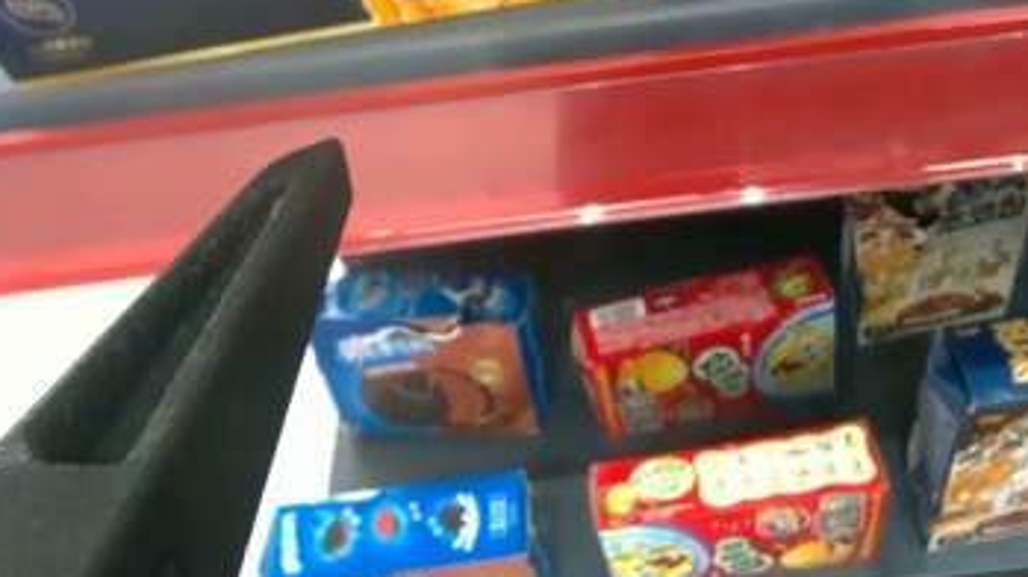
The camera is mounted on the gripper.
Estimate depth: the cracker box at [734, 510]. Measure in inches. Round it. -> 18 inches
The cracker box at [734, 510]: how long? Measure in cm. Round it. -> 14 centimeters
